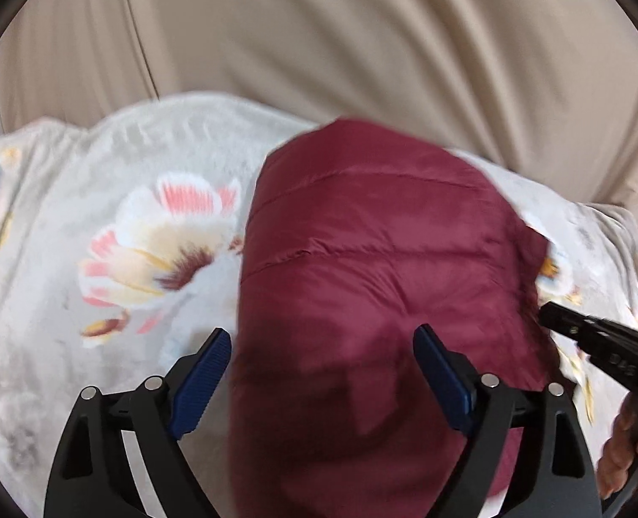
Find the depth of the floral blanket @ x=110, y=218. Round it. -> ~0.21 meters
Find the depth of the dark red quilted puffer jacket @ x=372, y=286. Round it. -> ~0.13 meters
Find the depth of the surface at x=204, y=364. Round it. -> ~0.09 meters
Find the depth of the surface at x=327, y=245. Round it. -> ~0.13 meters
Find the depth of the surface at x=366, y=288. Round it. -> ~0.13 meters
